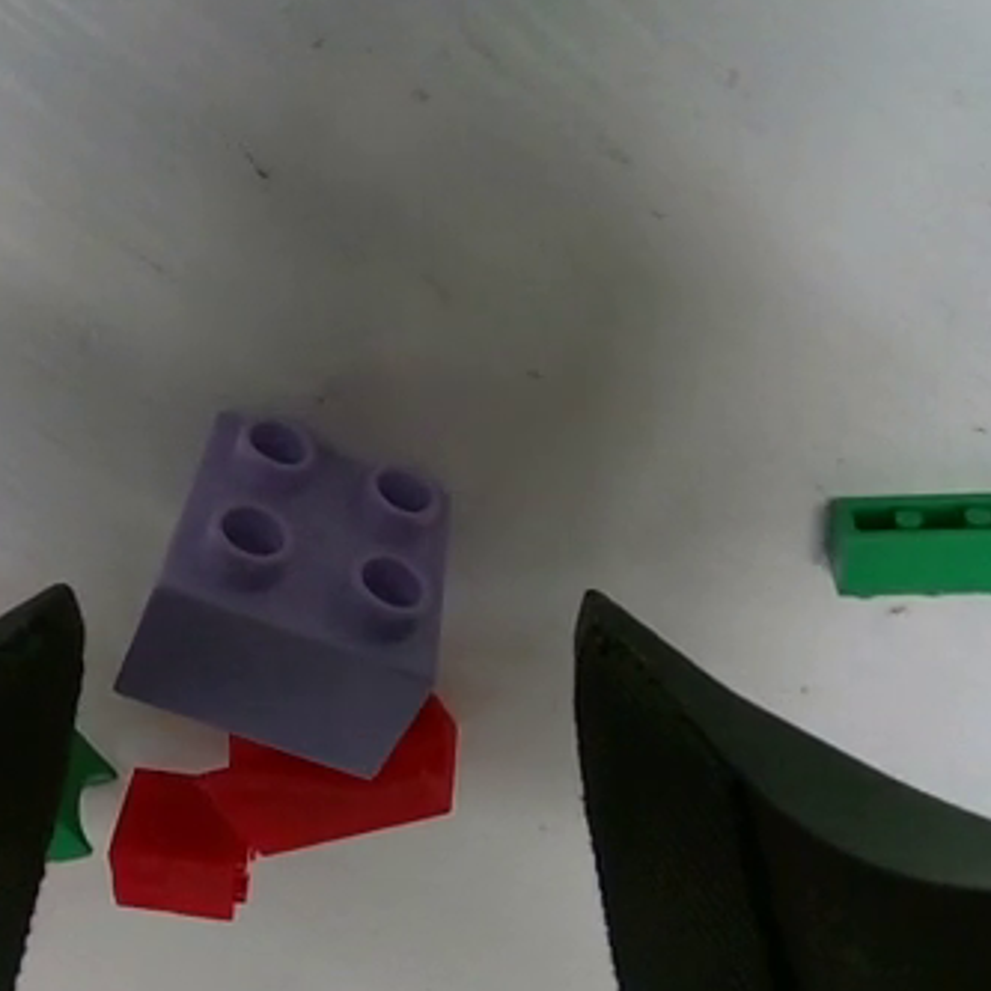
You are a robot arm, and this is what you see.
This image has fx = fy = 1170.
is the gripper right of the small red plastic brick at (177, 858)
(Y/N)
Y

Does aligning the hand with the green brick at (891, 543) involve moving right? (Y/N)
Y

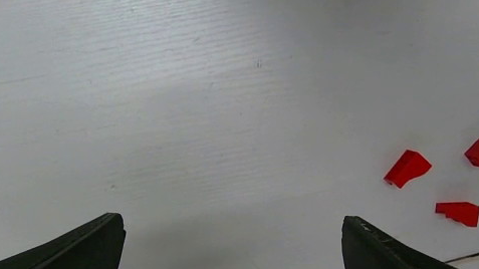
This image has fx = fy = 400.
is the gripper right of the red lego at (465, 213)
(Y/N)
N

Does aligning the hand with the small red plastic brick at (411, 166) involve moving right? (Y/N)
Y

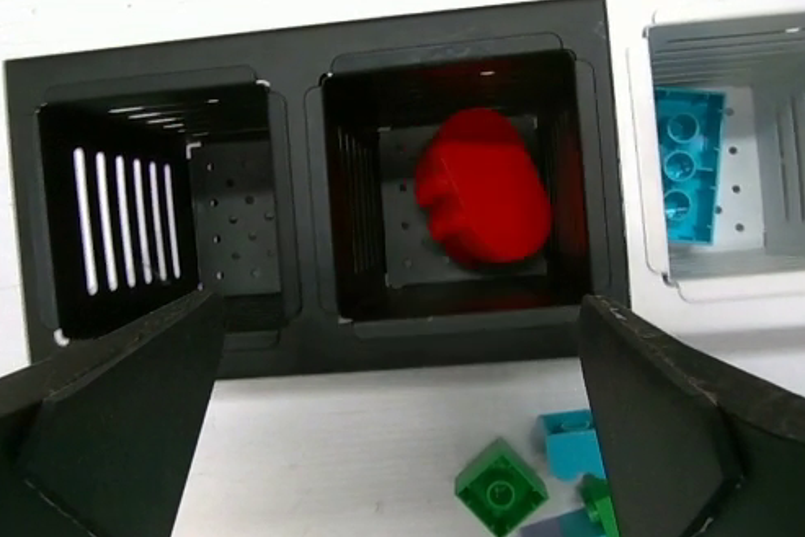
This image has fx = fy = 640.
is the gripper right of the green brick at (500, 487)
(Y/N)
N

